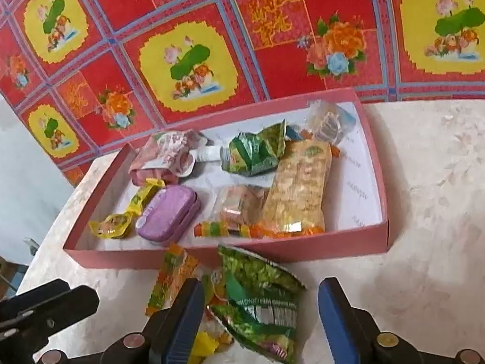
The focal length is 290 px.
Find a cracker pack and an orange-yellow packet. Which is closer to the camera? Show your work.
Cracker pack: at (300, 188), depth ~ 20.0 cm
Orange-yellow packet: at (171, 278), depth ~ 16.6 cm
Depths: 16.6 < 20.0
Answer: orange-yellow packet
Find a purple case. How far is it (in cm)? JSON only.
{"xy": [169, 213], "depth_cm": 23.5}
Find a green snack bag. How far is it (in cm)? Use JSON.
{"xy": [262, 304], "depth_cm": 14.4}
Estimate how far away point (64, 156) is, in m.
0.435
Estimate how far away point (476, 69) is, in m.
0.221
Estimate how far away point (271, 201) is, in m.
0.207
